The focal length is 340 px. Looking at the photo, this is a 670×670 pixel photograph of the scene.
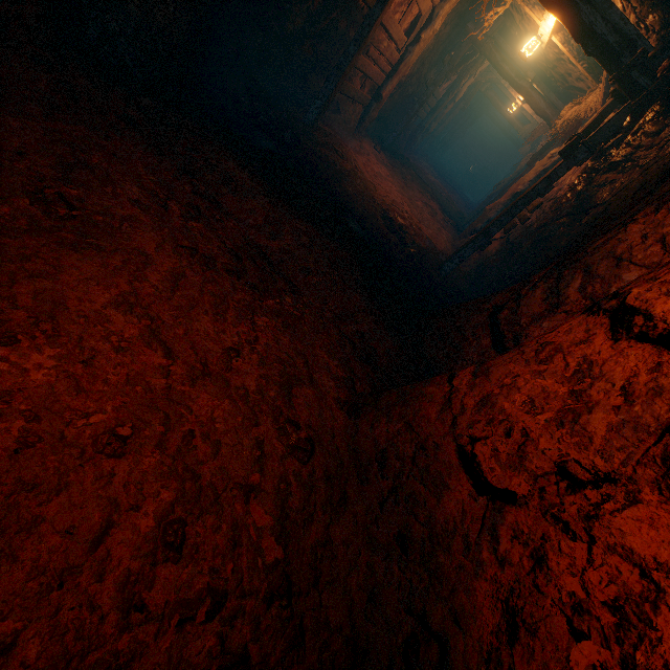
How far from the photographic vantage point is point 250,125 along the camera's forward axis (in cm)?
520

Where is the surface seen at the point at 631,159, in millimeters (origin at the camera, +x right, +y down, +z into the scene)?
(3997, -2362, 4512)

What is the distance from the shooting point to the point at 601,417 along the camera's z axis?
5.26ft

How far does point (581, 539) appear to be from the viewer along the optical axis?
1394mm

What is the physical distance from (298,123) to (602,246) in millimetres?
6210

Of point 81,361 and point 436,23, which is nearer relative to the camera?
point 81,361

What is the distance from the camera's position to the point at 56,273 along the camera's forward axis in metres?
1.82

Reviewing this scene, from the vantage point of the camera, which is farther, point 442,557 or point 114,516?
point 442,557

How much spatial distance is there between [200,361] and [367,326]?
1.96 metres

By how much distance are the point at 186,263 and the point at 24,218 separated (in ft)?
3.02

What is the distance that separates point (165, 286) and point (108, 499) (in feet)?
4.45

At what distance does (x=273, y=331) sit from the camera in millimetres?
2709

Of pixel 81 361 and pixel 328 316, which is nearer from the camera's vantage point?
pixel 81 361

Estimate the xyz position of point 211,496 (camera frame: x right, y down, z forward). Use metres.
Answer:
(-0.63, 0.82, 1.70)

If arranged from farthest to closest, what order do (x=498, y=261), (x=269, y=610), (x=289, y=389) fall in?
(x=498, y=261)
(x=289, y=389)
(x=269, y=610)

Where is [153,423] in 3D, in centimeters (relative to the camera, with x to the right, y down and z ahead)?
(-94, 46, 174)

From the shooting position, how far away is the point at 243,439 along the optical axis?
199 cm

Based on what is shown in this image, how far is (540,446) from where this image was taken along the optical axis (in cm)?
173

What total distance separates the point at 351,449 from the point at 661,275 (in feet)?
7.11

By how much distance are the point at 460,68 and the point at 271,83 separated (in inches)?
309

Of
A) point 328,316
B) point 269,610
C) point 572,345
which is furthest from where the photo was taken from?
point 328,316

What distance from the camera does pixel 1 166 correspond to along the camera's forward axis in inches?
82.7

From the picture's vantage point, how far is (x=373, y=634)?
1.76 meters
